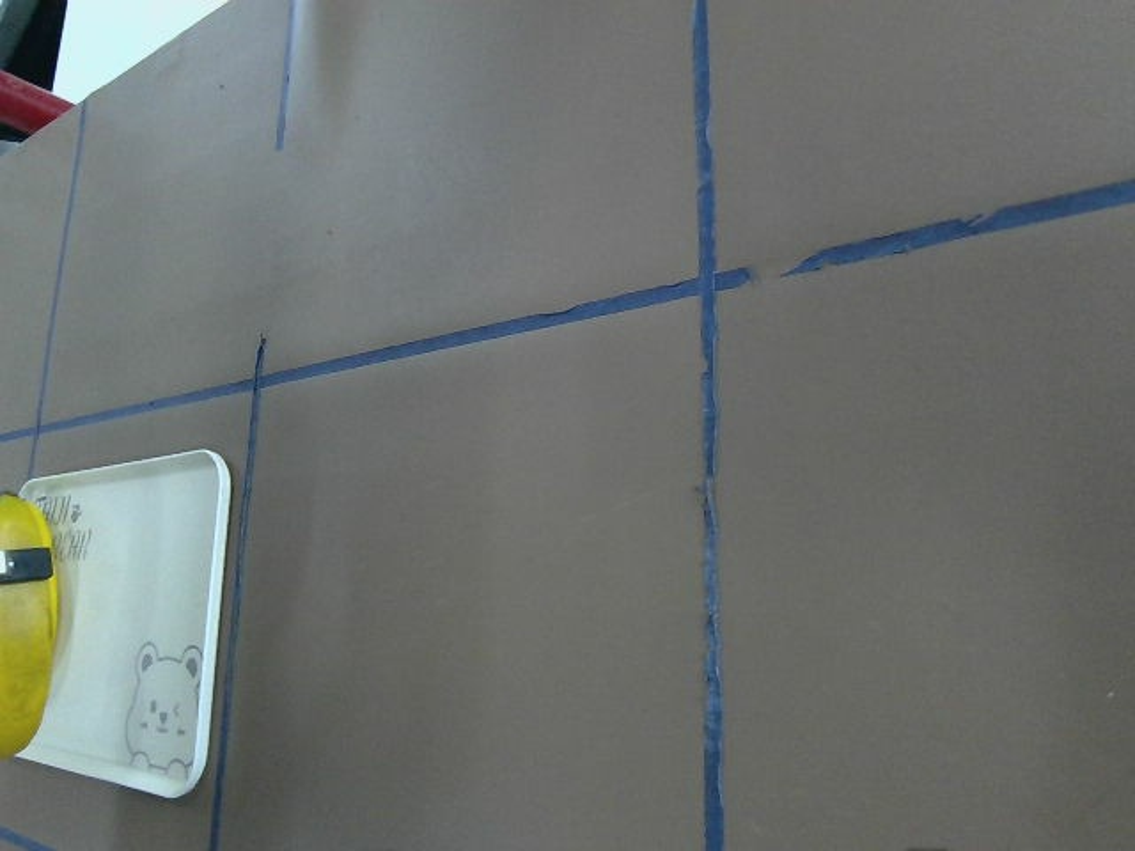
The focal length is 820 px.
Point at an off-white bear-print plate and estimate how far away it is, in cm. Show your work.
Location: (139, 527)
Endpoints: (125, 465), (125, 784)
Apparent size = 784 − 465 = 319 px
Actual size ≈ 27.6 cm
Distance = focal length × actual size / apparent size = 820 × 27.6 / 319 = 70.9 cm
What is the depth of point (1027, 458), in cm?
33.8
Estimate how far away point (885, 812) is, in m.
0.346
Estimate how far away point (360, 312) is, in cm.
60.5
